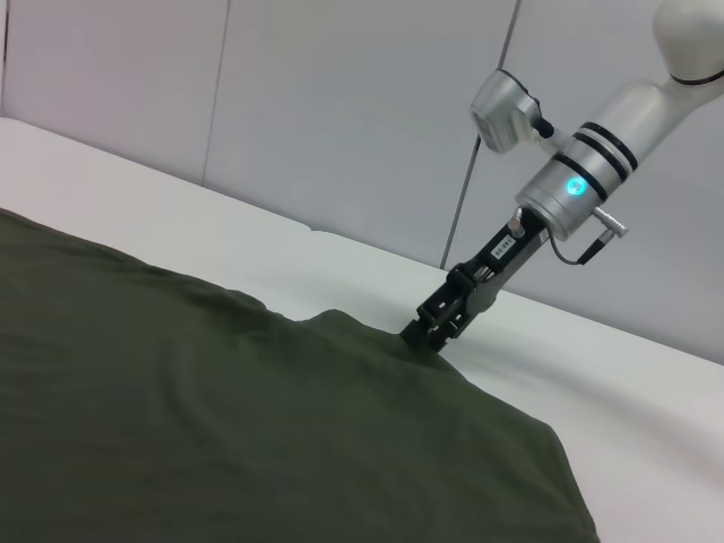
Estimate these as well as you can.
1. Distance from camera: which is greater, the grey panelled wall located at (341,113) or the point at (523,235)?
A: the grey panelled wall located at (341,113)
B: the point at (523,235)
A
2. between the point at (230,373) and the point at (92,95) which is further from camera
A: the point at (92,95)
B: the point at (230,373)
A
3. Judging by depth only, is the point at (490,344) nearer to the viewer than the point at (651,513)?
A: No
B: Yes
A
